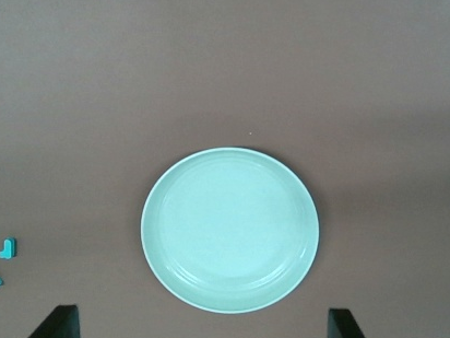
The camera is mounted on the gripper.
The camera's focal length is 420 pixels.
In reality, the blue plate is 202 mm wide.
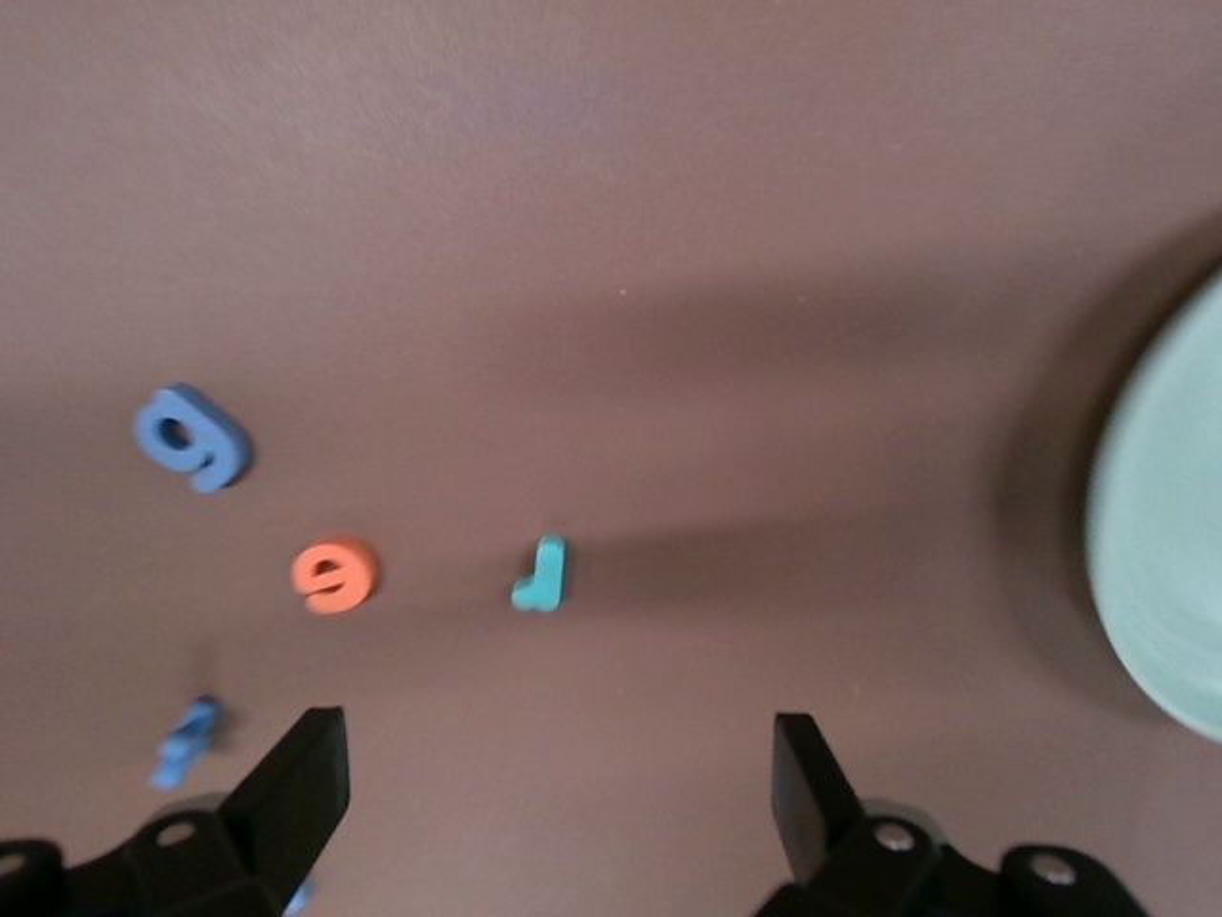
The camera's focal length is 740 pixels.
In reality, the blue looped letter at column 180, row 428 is 34 mm wide.
